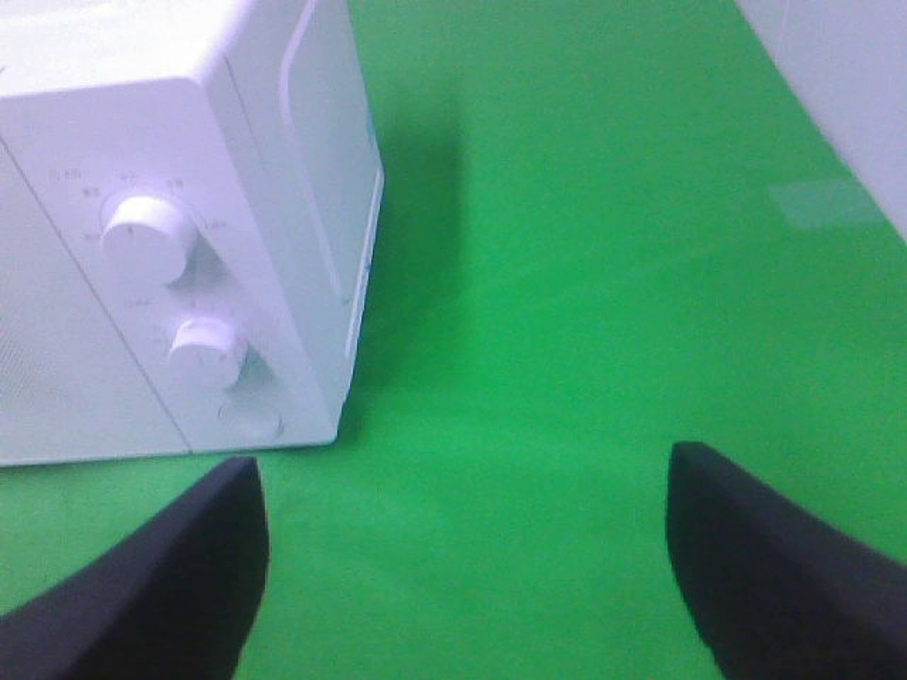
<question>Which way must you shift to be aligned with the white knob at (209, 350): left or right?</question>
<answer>Left.</answer>
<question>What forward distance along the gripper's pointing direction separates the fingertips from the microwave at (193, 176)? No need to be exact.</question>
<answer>21 cm.</answer>
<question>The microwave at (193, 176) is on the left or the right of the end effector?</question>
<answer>Left.</answer>
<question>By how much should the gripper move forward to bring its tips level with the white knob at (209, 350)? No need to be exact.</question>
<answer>23 cm.</answer>
